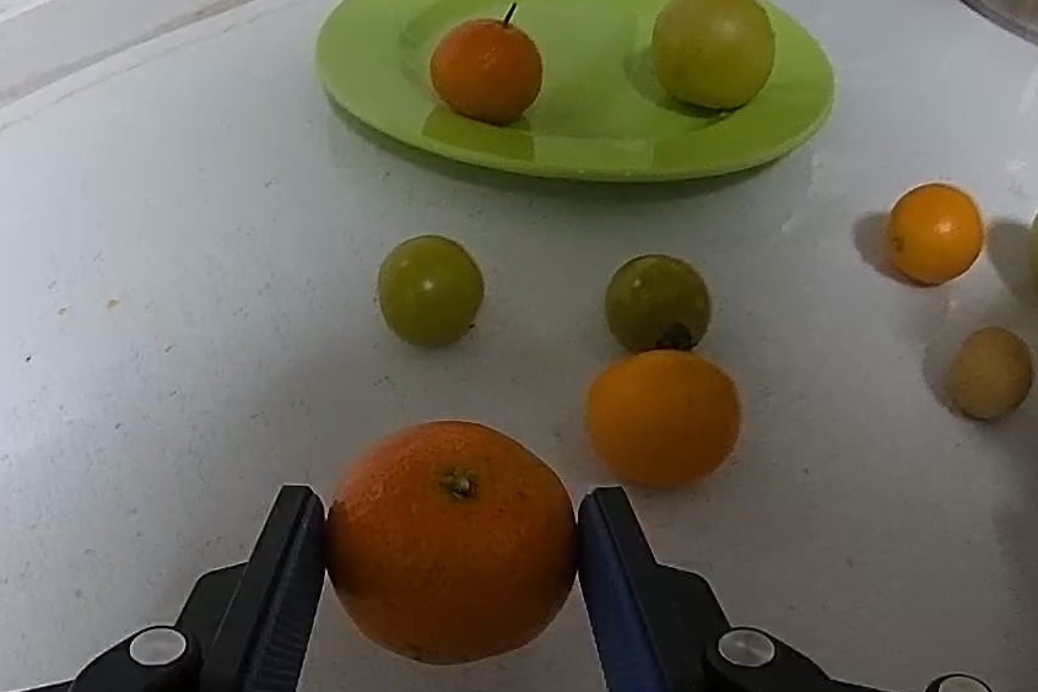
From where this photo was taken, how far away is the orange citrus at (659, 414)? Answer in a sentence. Judging by eye, the orange citrus at (659, 414) is 157 mm from the camera.
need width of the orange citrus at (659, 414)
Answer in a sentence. From the image, the width of the orange citrus at (659, 414) is estimated at 36 mm.
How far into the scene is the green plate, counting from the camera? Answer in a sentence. The camera sees the green plate at a depth of 277 mm.
